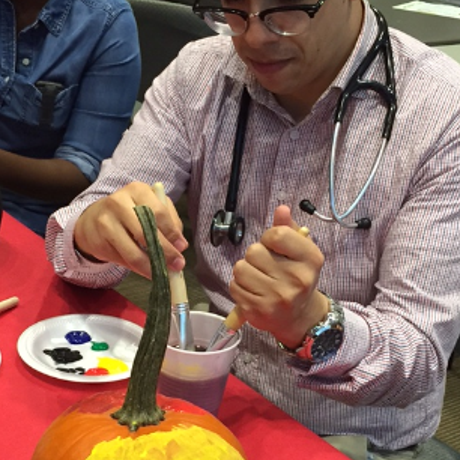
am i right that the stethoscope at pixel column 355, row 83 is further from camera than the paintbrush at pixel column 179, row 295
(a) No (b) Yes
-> (b) Yes
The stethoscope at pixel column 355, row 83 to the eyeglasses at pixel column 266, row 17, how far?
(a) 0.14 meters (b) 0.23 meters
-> (a) 0.14 meters
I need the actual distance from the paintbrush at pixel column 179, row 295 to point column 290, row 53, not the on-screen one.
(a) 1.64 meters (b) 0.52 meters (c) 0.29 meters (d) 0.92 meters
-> (c) 0.29 meters
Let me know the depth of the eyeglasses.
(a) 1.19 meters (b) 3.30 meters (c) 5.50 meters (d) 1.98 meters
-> (a) 1.19 meters
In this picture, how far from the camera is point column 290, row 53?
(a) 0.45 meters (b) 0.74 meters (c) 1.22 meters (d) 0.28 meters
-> (c) 1.22 meters
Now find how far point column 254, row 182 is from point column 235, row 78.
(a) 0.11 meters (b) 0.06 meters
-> (a) 0.11 meters
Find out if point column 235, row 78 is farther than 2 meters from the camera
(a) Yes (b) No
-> (b) No
